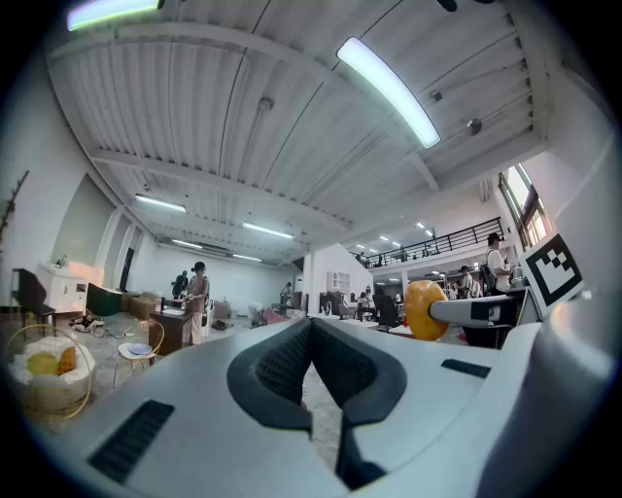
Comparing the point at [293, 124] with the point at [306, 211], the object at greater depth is the point at [306, 211].
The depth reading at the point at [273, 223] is 12.1 feet.
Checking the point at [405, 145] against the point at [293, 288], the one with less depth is the point at [405, 145].
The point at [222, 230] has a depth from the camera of 12.2 feet.
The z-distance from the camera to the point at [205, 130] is 4.3 feet.
